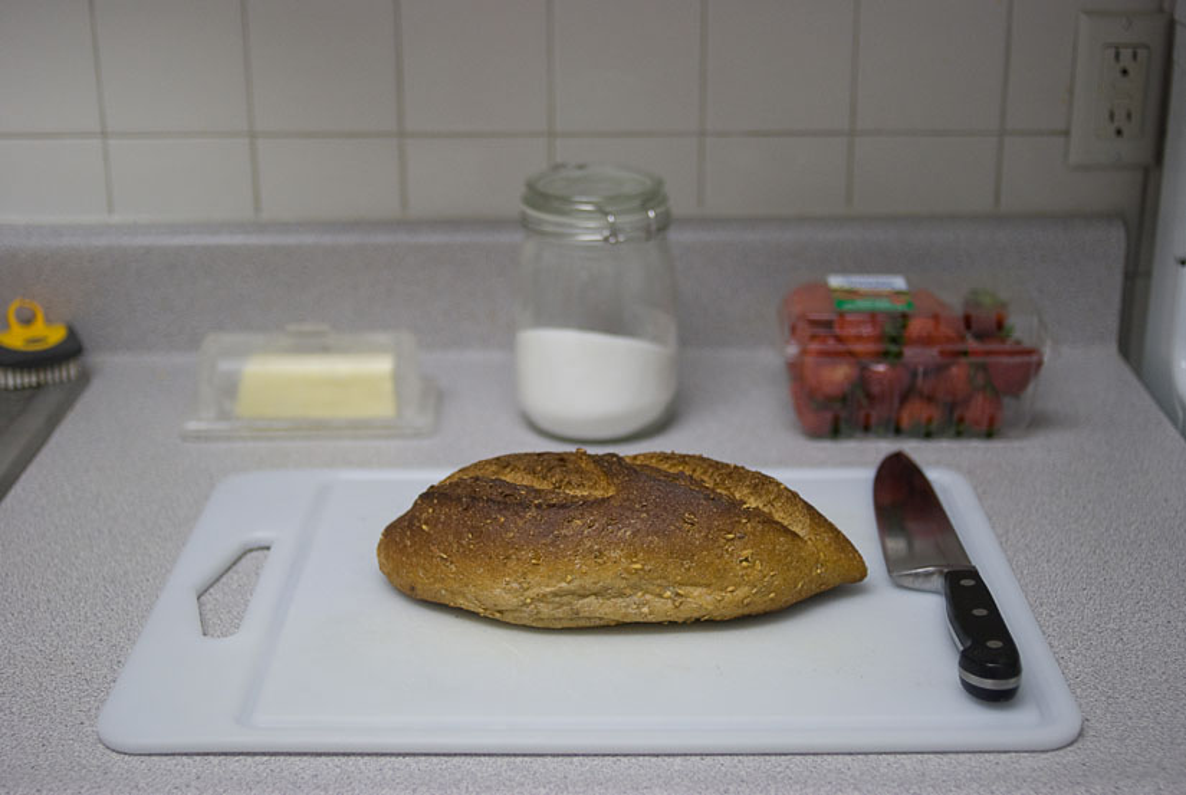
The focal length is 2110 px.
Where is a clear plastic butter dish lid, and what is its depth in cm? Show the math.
Position in the image: (311, 387)
Endpoints: (199, 387), (434, 384)
Apparent size = √((434 − 199)² + (387 − 384)²) = 235 px
Real size ≈ 16.0 cm
Depth = focal length × real size ÷ apparent size = 2110 × 16.0 ÷ 235 = 143.7 cm
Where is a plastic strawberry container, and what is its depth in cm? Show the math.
Position in the image: (909, 358)
Endpoints: (785, 350), (1041, 367)
Apparent size = √((1041 − 785)² + (367 − 350)²) = 257 px
Real size ≈ 17.0 cm
Depth = focal length × real size ÷ apparent size = 2110 × 17.0 ÷ 257 = 139.6 cm
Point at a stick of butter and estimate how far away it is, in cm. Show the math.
Position in the image: (316, 385)
Endpoints: (239, 388), (394, 384)
Apparent size = √((394 − 239)² + (388 − 384)²) = 155 px
Real size ≈ 10.5 cm
Depth = focal length × real size ÷ apparent size = 2110 × 10.5 ÷ 155 = 142.9 cm
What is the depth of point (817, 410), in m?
1.41
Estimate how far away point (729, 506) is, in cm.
118.9
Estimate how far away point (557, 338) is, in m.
1.38
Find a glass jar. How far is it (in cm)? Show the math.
Position in the image: (595, 302)
Endpoints: (595, 167), (595, 437)
Apparent size = 437 − 167 = 270 px
Real size ≈ 17.9 cm
Depth = focal length × real size ÷ apparent size = 2110 × 17.9 ÷ 270 = 139.9 cm
